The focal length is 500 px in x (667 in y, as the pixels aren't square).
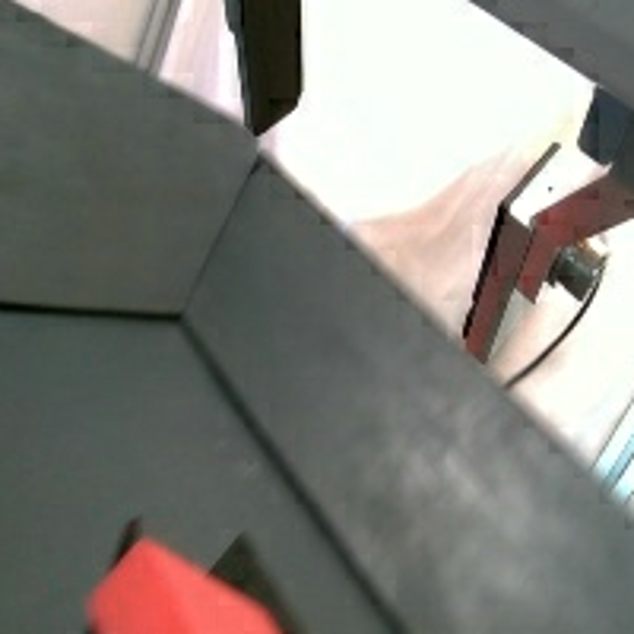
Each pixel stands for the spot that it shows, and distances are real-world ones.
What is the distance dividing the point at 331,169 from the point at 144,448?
42.3 cm

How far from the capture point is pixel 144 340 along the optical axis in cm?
50.9

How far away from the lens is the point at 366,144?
693 mm

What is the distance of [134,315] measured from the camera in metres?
0.524

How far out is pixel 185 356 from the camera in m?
0.530

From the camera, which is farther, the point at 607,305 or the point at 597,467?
the point at 607,305

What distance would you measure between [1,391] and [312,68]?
1.813 ft

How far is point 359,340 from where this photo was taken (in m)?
0.530

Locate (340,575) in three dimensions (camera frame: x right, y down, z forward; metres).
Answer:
(0.020, 0.163, 0.420)

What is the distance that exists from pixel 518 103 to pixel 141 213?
444 millimetres

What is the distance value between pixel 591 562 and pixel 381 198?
40.0 cm

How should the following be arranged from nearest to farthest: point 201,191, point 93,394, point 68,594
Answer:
1. point 68,594
2. point 93,394
3. point 201,191

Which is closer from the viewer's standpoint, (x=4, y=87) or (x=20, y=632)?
(x=20, y=632)

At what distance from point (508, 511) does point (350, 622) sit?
0.160 metres

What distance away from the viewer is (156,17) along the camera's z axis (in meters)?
0.918

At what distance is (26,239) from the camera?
1.439 feet

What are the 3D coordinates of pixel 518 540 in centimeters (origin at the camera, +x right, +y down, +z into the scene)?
(17.4, 14.5, 42.3)

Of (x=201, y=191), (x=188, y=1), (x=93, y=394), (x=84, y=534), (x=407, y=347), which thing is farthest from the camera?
(x=188, y=1)

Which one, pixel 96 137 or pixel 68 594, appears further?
pixel 96 137

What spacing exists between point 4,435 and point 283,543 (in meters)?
0.211

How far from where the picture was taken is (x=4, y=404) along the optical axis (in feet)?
1.174

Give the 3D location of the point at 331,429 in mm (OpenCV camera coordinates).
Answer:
(14, 82, 486)

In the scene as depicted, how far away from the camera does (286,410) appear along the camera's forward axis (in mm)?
499
